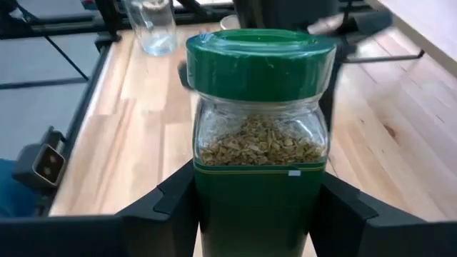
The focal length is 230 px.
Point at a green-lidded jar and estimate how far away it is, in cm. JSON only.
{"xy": [259, 70], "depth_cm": 5.5}
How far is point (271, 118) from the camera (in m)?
0.063
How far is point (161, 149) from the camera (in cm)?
35.3
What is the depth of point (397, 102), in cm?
41.0
